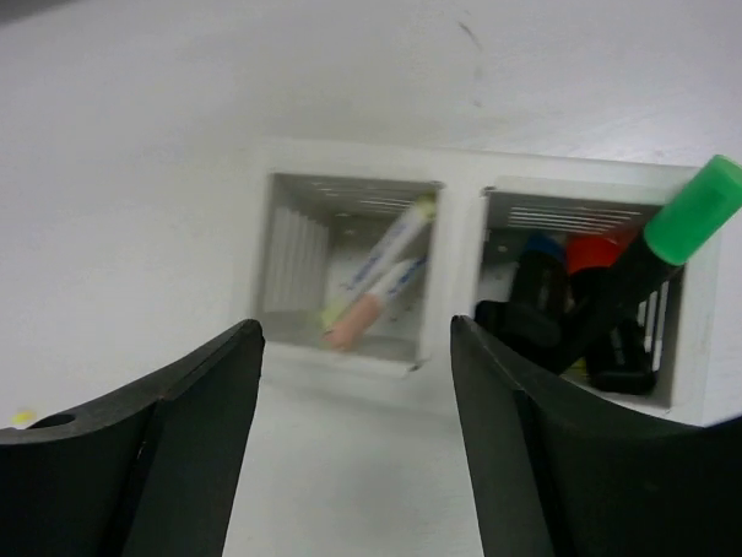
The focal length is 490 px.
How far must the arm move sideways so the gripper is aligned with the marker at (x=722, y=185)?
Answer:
right 11.0 centimeters
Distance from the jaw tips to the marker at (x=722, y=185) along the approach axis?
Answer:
2.9 centimeters
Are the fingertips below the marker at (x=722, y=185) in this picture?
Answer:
yes
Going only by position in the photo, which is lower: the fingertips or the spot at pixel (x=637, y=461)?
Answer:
the spot at pixel (x=637, y=461)
